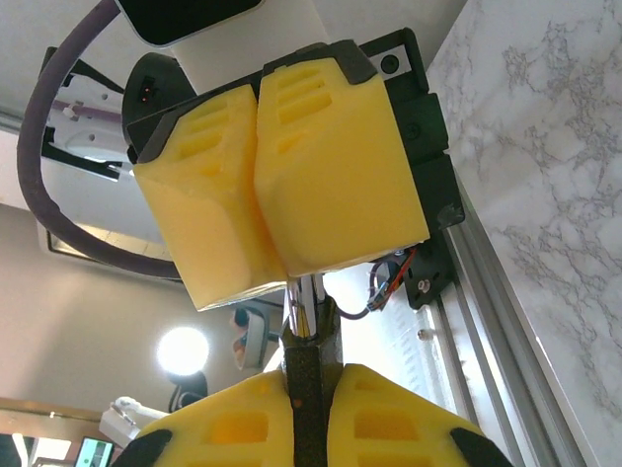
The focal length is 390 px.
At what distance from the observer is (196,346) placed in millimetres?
1335

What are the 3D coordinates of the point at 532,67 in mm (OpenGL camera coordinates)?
(202, 151, -353)

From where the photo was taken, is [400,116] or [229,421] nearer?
[229,421]

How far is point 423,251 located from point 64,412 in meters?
3.064

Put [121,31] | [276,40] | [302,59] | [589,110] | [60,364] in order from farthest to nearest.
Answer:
[60,364] → [121,31] → [589,110] → [276,40] → [302,59]

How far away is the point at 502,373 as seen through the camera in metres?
0.289

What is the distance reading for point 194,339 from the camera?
52.40 inches

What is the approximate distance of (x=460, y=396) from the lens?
0.323m

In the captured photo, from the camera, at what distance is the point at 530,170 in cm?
32.0

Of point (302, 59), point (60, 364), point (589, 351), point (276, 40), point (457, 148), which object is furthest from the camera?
point (60, 364)

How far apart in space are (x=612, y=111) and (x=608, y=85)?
0.91 inches

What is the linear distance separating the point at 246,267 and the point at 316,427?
0.041 meters

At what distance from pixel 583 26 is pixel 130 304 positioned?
3.331 m

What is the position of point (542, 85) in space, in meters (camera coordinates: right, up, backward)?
(0.200, 0.128, -0.334)

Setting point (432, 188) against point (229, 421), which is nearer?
point (229, 421)

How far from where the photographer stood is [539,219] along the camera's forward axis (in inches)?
11.67

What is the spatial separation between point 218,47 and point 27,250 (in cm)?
363.6

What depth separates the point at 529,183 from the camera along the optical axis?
317 mm

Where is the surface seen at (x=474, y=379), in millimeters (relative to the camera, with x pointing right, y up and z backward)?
(134, -120, -315)

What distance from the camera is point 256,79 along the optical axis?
0.106 m

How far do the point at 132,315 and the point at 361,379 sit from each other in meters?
3.364

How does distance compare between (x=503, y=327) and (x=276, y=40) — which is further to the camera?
(x=503, y=327)

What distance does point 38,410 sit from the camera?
8.387 ft
